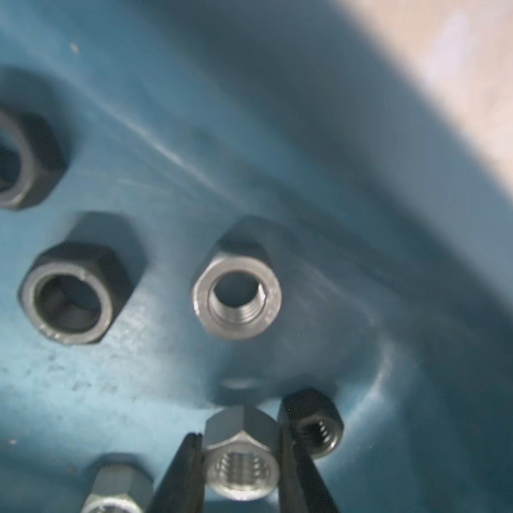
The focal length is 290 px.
Q1. If this photo were mirrored horizontally, would the silver metal nut located at <234, 319> appear to the left or right of the black nut located at <3, 177>?
A1. Left.

Q2. If this photo were rotated 90 degrees clockwise, would the silver metal nut located at <234, 319> be below or above the black nut located at <3, 177>?
A2. Below.

Q3. After rotating the image 180 degrees, would the silver metal nut located at <234, 319> be shown higher than the black nut located at <3, 177>?
A3. Yes.

